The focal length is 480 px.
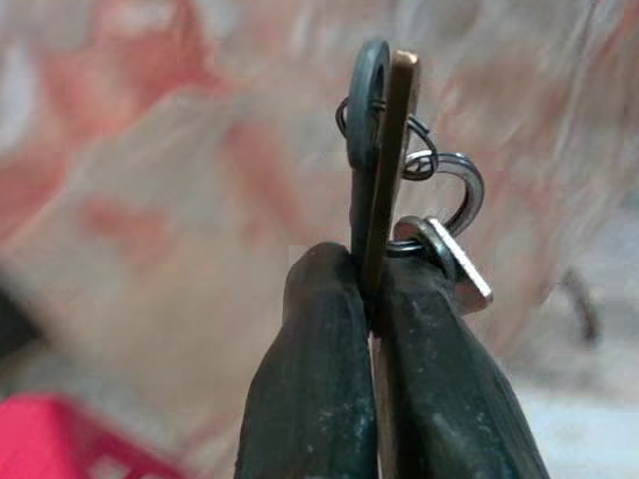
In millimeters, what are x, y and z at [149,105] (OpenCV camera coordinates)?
(-72, -57, 202)

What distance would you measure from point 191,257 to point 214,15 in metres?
0.115

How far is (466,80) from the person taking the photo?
357 mm

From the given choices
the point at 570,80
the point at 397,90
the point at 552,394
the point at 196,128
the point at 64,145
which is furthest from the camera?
the point at 552,394

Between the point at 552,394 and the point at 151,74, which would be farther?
the point at 552,394

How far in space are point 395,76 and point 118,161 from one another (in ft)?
0.544

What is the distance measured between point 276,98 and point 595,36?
0.442m

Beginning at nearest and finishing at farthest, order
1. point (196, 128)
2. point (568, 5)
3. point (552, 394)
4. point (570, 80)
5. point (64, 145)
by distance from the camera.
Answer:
point (64, 145) → point (196, 128) → point (568, 5) → point (570, 80) → point (552, 394)

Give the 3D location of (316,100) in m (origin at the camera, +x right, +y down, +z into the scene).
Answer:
(-0.002, -0.077, 0.262)

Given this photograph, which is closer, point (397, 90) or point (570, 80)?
point (397, 90)

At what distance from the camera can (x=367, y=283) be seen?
8.4 cm

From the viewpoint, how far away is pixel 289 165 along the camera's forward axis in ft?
0.874

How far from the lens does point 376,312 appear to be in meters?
0.080

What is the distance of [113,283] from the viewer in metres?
0.219

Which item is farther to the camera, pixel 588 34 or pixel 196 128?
pixel 588 34

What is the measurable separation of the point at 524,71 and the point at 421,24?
168mm

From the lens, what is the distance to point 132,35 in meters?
0.188

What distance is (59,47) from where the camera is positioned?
0.173m

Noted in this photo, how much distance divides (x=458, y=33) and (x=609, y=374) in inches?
33.82

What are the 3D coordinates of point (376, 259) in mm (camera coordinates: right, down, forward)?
(10, 4, 82)

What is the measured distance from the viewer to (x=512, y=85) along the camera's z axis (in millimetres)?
411

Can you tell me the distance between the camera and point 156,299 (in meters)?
0.239

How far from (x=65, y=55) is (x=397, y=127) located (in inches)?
6.20
